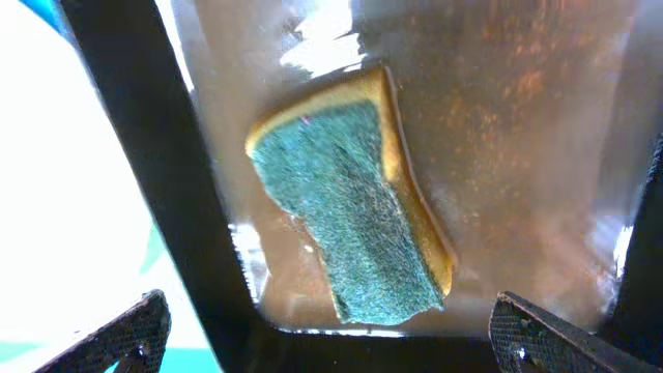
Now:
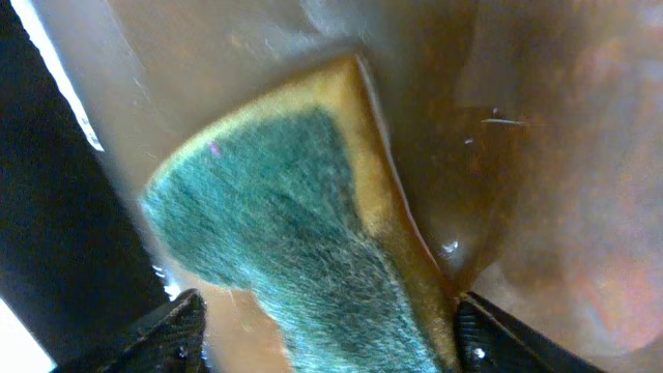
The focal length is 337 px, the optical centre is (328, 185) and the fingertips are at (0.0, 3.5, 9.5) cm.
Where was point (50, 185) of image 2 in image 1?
[165, 137]
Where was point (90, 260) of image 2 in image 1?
[186, 193]
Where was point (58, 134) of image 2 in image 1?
[178, 108]
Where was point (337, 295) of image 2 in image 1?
[367, 216]
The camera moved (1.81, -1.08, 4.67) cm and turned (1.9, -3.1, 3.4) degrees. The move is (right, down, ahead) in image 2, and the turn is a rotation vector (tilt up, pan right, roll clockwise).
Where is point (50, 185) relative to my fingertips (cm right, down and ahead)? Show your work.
Same point in image 1: (165, 137)
Lens distortion: small
Without the rotation = (165, 137) rotated by (-1.9, 3.1, -3.4) degrees = (185, 158)
Disparity in x = 185 - 50 = 135 px
Pixels from centre = 185 - 328 = -143 px
Depth = (focal length * move right - pixels from centre * move ahead) / disparity = (337 * 1.81 - (-143) * 4.67) / 135 = (609.97 - (-667.81)) / 135 = 1277.78 / 135 = 9.5 cm
Right of the camera = (x - centre x) * depth / focal length = (50 - 328) * 9.5 / 337 = -7.8 cm
Down from the camera = (y - centre y) * depth / focal length = (185 - 185) * 9.5 / 337 = 0.0 cm
From the fingertips = (right, down, depth) - fingertips = (-7.8, 0.0, 9.5) - (0.0, 3.5, 9.5) = (-7.8, -3.5, 0.0) cm
Would closing now pinch that exact spot? no
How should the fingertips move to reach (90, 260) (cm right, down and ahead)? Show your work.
Same point in image 1: (186, 193)
Lens distortion: small
Without the rotation = (186, 193) rotated by (-1.9, 3.1, -3.4) degrees = (208, 212)
Disparity in x = 208 - 90 = 118 px
Pixels from centre = 208 - 328 = -120 px
Depth = (focal length * move right - pixels from centre * move ahead) / disparity = (337 * 1.81 - (-120) * 4.67) / 118 = (609.97 - (-560.4)) / 118 = 1170.37 / 118 = 9.9 cm
Right of the camera = (x - centre x) * depth / focal length = (90 - 328) * 9.9 / 337 = -7.0 cm
Down from the camera = (y - centre y) * depth / focal length = (260 - 185) * 9.9 / 337 = 2.2 cm
From the fingertips = (right, down, depth) - fingertips = (-7.0, 2.2, 9.9) - (0.0, 3.5, 9.5) = (-7.0, -1.3, 0.4) cm
Would closing now pinch that exact spot? no
